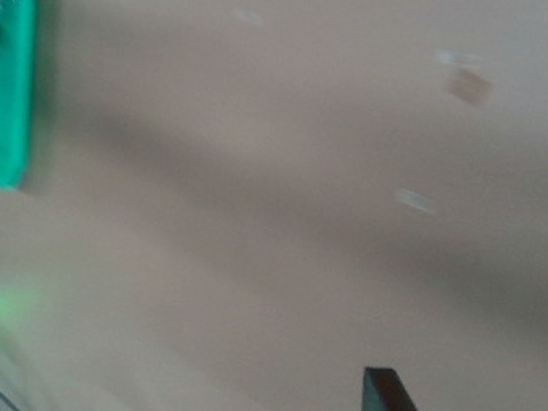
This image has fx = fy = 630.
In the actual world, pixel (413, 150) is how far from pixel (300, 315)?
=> 21.6 centimetres
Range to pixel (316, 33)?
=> 58.9 centimetres
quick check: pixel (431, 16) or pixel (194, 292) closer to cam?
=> pixel (431, 16)
